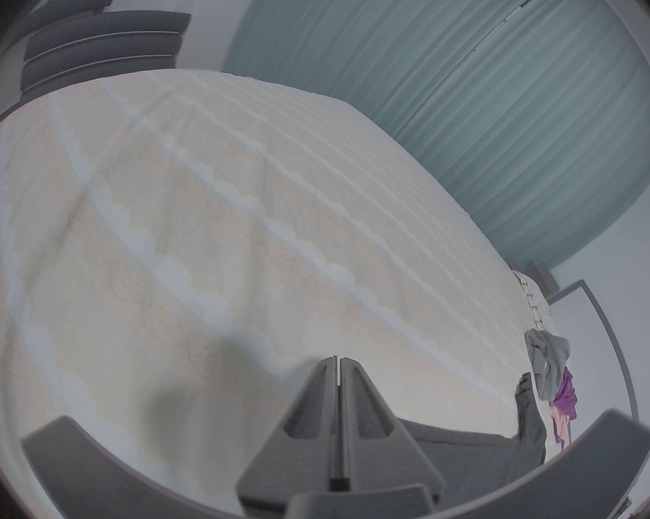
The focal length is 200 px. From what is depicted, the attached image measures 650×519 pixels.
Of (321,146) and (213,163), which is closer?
(213,163)

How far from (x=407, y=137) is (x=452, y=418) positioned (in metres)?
1.40

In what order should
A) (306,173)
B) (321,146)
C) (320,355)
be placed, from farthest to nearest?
1. (321,146)
2. (306,173)
3. (320,355)

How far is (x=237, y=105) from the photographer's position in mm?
238

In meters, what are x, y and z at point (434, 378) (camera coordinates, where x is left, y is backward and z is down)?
(-0.098, -0.146, 0.109)

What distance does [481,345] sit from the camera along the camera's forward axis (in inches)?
8.78

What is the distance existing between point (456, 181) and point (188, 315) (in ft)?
4.89

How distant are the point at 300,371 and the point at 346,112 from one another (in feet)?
2.71

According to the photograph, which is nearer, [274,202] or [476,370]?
[274,202]

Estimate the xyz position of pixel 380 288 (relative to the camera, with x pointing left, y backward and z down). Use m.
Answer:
(-0.050, -0.172, 0.027)

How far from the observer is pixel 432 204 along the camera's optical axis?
470 mm

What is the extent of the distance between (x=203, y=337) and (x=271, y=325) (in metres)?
0.04

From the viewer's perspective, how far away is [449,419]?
12.7 centimetres

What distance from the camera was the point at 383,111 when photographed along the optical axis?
1.05 metres

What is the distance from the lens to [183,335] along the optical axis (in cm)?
8.0

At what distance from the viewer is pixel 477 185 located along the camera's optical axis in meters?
1.05

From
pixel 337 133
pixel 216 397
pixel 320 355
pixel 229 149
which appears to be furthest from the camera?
pixel 337 133

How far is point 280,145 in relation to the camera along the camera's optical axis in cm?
22.5

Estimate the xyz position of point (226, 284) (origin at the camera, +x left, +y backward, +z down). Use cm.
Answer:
(5.6, -10.5, 1.4)

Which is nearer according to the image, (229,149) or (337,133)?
(229,149)

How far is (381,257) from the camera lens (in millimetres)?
201

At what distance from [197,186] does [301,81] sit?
1.59m

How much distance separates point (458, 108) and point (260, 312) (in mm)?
1444
